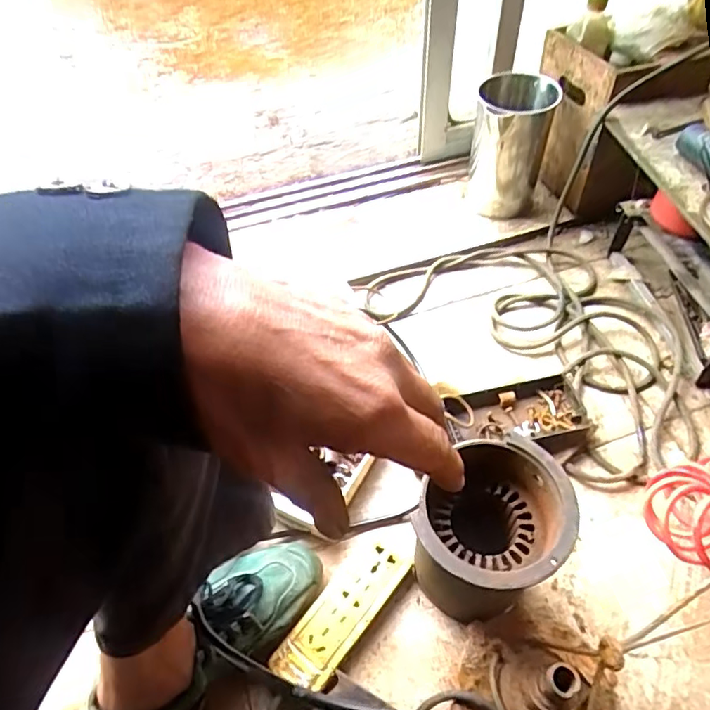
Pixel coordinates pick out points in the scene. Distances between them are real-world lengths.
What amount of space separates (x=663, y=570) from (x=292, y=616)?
0.43 meters

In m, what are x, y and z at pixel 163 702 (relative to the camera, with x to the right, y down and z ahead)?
(-0.173, 0.313, 0.491)

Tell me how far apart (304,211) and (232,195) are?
0.17 metres

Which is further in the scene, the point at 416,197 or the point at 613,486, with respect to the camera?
the point at 416,197

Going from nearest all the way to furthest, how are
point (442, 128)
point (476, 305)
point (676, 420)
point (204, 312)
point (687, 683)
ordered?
1. point (204, 312)
2. point (687, 683)
3. point (676, 420)
4. point (476, 305)
5. point (442, 128)

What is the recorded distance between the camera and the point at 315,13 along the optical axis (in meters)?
1.43

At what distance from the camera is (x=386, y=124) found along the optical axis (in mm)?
1154

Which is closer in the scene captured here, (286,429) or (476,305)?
(286,429)

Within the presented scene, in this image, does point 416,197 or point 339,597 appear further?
point 416,197

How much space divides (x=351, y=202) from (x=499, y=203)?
10.86 inches

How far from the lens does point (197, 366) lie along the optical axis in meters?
0.19

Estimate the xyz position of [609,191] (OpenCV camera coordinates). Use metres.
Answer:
(0.448, -0.288, 0.960)

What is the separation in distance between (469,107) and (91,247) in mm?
994

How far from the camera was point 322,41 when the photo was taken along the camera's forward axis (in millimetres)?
1362

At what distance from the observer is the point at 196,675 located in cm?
50.0

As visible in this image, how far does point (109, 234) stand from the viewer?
19.0 cm

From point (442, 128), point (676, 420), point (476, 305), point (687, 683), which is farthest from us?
point (442, 128)

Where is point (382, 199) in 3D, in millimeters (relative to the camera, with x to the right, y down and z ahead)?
(54, -303, 1059)

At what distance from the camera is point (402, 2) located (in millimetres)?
1465

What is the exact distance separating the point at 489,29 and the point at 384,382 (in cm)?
87.8

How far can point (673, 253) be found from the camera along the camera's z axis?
31.10 inches

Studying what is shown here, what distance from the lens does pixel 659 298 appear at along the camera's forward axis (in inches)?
35.42

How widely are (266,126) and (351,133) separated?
0.17 m
